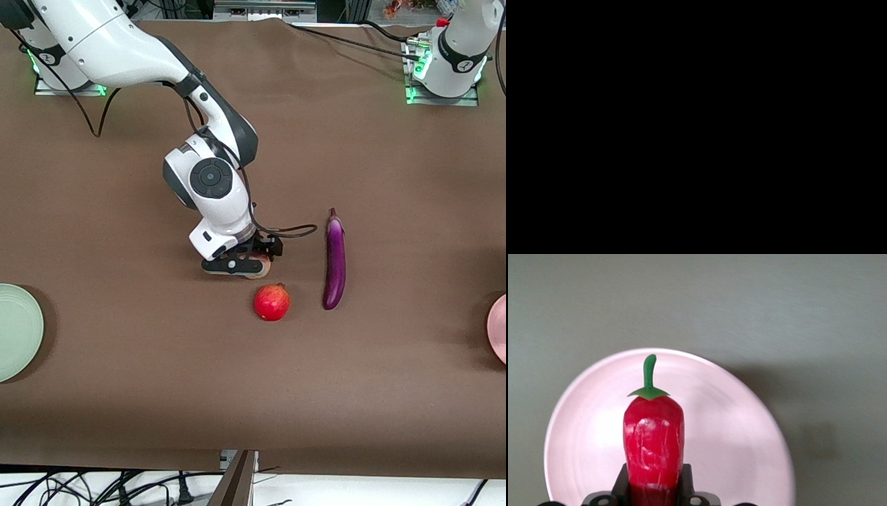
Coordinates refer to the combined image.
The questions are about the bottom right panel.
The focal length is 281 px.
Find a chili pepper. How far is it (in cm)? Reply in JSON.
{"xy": [653, 443], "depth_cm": 12.1}
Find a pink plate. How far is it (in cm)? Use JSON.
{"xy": [744, 436], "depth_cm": 21.1}
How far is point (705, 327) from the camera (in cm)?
22.4
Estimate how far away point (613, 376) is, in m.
0.225
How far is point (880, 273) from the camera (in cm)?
19.1
